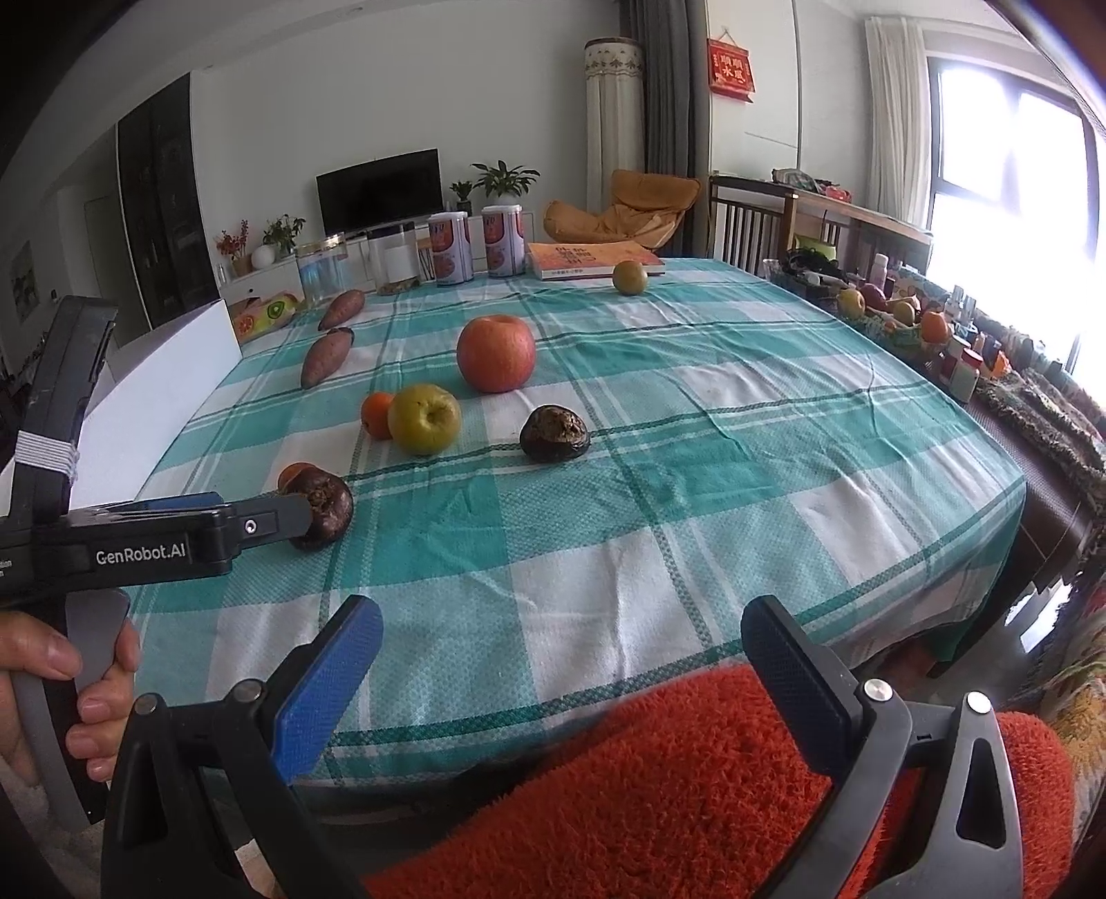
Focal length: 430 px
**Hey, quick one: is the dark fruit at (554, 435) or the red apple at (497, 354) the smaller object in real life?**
The dark fruit.

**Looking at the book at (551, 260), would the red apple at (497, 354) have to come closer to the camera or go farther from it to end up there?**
Farther.

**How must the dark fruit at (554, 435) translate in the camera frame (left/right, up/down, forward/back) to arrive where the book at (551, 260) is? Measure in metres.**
0.011 meters to the left, then 0.319 meters up, then 0.359 meters forward.

